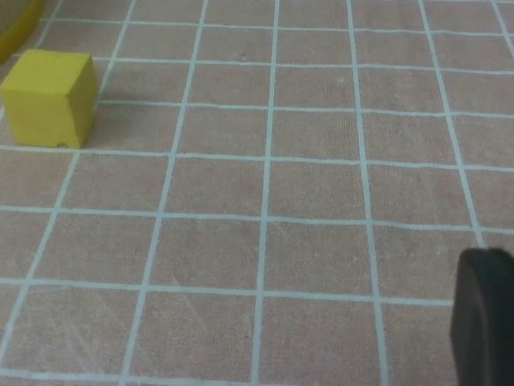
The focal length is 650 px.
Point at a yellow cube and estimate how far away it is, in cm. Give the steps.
Location: (49, 87)
Edge pixels: (0, 94), (94, 102)
Span in pixels = sqrt((94 - 0)^2 + (102 - 94)^2) = 94 px
True span ≈ 4.7 cm
Depth = focal length * true span / span in pixels = 650 * 4.7 / 94 = 32.5 cm
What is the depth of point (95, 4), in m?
0.442
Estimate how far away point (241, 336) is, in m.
0.255
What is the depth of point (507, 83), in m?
0.373
